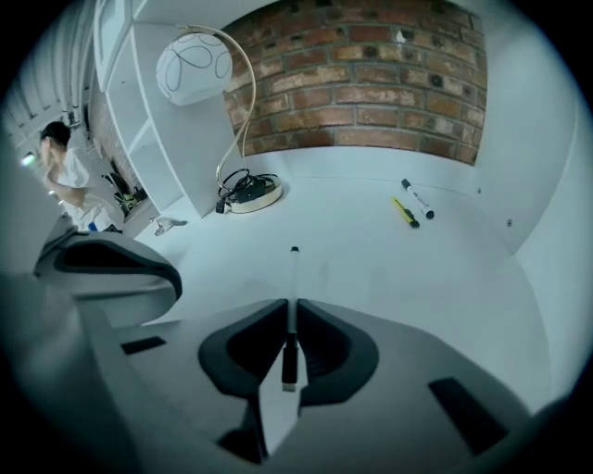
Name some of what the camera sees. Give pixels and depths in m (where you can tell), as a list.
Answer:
- black marker (419, 198): 0.222 m
- yellow pen (405, 213): 0.206 m
- white marker (292, 279): 0.162 m
- brick wall (372, 82)

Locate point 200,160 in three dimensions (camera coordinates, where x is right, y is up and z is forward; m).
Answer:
(-0.228, 0.171, 0.280)

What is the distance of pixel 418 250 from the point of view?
157mm

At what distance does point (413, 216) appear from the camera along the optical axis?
0.630ft

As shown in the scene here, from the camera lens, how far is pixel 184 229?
0.290m

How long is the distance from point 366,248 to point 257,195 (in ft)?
0.714

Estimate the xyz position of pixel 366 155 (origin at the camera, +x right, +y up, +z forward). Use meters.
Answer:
(0.178, 0.189, 0.299)

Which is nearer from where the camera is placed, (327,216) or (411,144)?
(327,216)

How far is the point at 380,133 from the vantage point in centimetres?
30.4

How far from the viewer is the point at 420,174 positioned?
0.881ft

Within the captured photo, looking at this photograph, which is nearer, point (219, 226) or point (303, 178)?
point (219, 226)

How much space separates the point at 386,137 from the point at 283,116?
30.9 centimetres

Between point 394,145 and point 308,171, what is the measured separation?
0.863 feet

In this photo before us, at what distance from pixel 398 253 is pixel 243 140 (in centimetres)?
56.0

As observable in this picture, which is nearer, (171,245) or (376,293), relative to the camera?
(376,293)

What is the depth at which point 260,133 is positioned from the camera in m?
0.412

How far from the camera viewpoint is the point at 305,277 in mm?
161

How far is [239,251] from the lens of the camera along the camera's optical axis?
20.9 cm
